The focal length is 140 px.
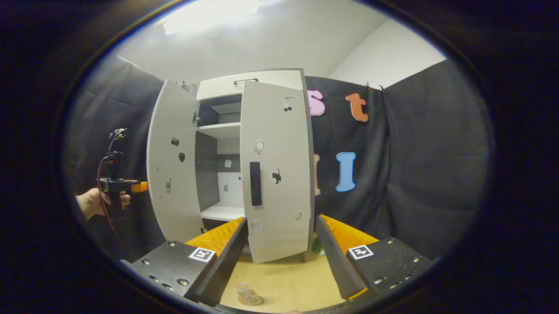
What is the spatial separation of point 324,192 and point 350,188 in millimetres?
207

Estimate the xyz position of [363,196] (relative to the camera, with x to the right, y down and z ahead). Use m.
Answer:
(0.642, 0.315, 0.909)

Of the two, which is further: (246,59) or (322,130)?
(246,59)

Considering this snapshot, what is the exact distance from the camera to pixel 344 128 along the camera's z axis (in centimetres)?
91.8

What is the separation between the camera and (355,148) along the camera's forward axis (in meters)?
0.924

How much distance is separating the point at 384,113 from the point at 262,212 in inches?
50.86

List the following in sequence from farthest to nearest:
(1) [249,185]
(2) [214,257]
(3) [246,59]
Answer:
(3) [246,59] → (1) [249,185] → (2) [214,257]

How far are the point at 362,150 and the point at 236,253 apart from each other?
3.542 feet

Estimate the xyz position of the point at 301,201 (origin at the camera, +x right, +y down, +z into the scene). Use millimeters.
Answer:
(80, 174, 499)

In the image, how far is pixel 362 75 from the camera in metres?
1.259

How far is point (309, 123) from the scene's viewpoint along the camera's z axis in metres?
0.526

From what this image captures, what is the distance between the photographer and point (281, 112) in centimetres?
46.3

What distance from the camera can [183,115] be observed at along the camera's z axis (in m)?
0.423

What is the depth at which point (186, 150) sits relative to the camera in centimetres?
45.7

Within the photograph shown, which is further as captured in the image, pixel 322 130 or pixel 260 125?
pixel 322 130

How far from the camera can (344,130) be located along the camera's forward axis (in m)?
0.918

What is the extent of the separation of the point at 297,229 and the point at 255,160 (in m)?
0.349

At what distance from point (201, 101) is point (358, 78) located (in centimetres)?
189.4

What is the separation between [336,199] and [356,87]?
1086 mm

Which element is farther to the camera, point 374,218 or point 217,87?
point 374,218

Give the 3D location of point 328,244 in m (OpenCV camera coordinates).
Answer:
(0.041, 0.082, 0.094)

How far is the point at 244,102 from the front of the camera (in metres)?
0.397

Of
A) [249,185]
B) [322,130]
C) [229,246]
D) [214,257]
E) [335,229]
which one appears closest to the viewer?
[214,257]
